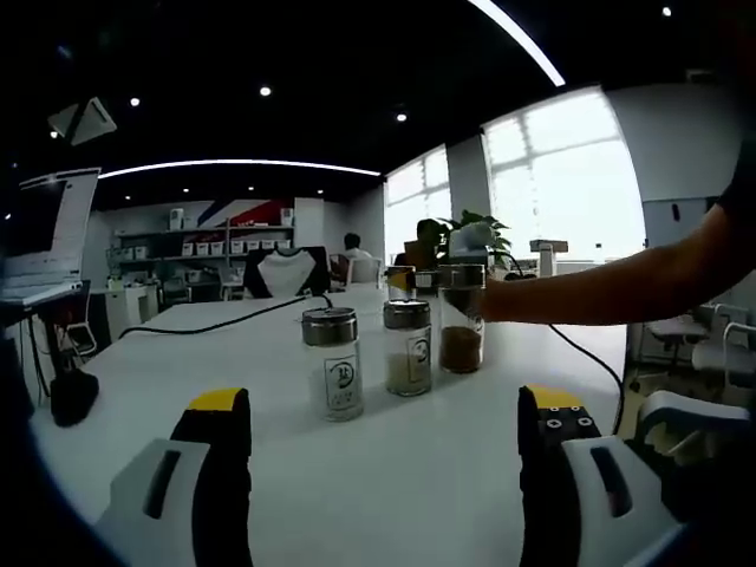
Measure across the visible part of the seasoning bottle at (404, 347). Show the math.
Actual span ≈ 3.9 cm
Opposite edges: (386, 348), (429, 347)
Span in the image = √((429 - 386)² + (348 - 347)²) = 43 px
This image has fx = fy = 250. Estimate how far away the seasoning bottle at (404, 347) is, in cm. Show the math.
Distance = focal length · actual span / span in the image = 250 · 3.9 / 43 = 22.7 cm
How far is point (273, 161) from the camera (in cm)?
314.6
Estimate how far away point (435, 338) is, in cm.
41.4
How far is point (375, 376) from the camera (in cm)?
26.9
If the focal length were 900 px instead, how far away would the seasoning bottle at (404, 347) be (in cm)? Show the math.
Distance = focal length · actual span / span in the image = 900 · 3.9 / 43 = 81.6 cm
